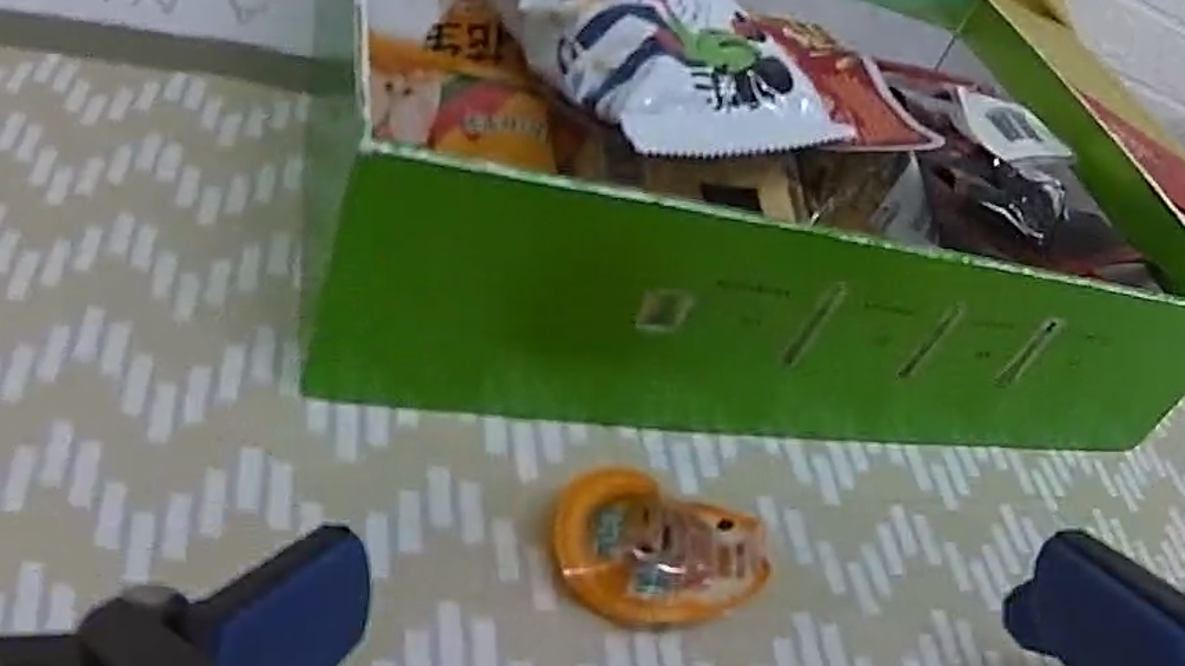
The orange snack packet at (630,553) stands 1.7 cm high.
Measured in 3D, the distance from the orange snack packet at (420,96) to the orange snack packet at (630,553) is 12.8 cm.
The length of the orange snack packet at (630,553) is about 4.5 cm.
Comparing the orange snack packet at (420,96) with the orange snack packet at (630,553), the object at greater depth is the orange snack packet at (420,96).
